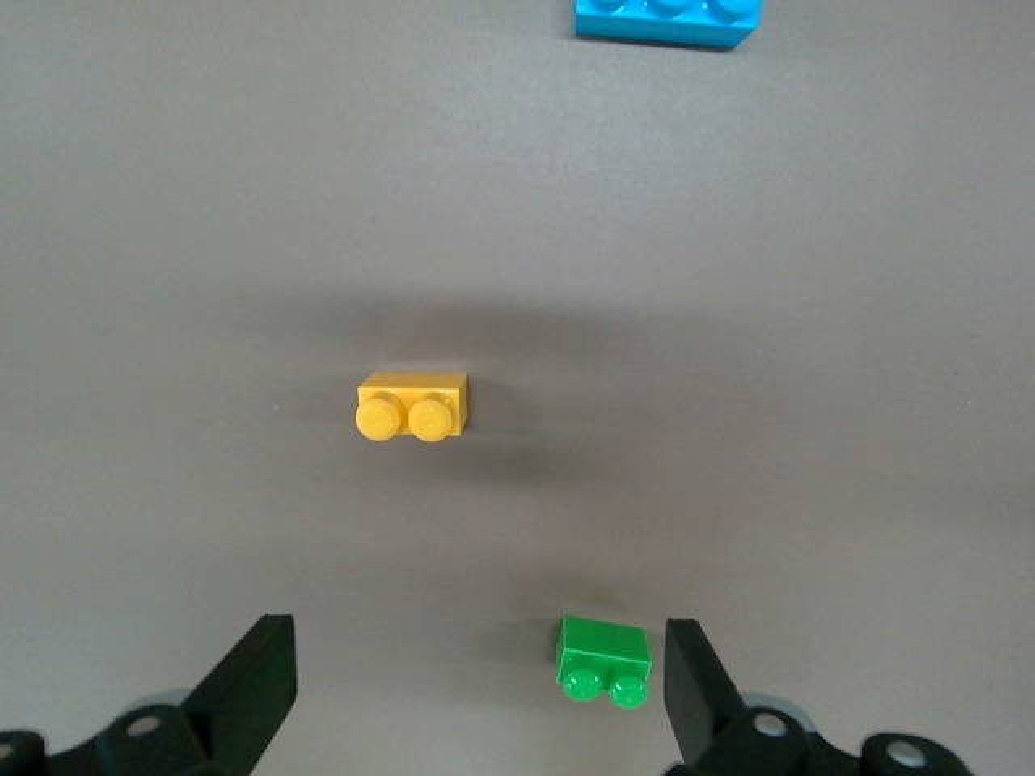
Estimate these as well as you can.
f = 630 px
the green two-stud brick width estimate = 66 mm
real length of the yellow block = 64 mm
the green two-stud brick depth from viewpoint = 436 mm
